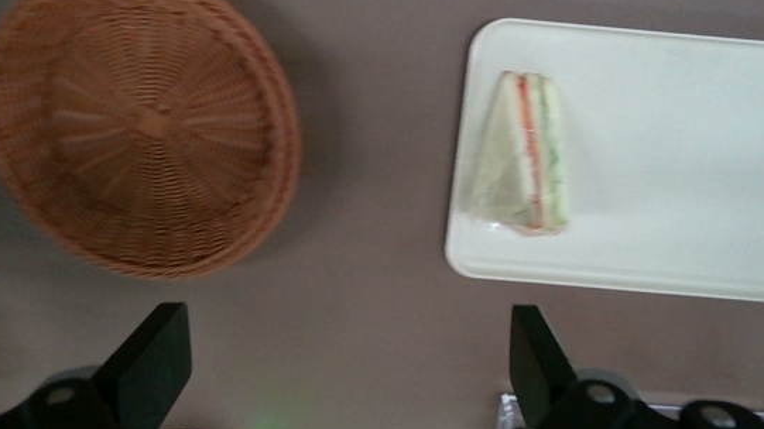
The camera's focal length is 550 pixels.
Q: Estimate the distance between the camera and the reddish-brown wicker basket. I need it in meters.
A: 0.524 metres
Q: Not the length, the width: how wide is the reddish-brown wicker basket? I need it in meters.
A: 0.288 metres
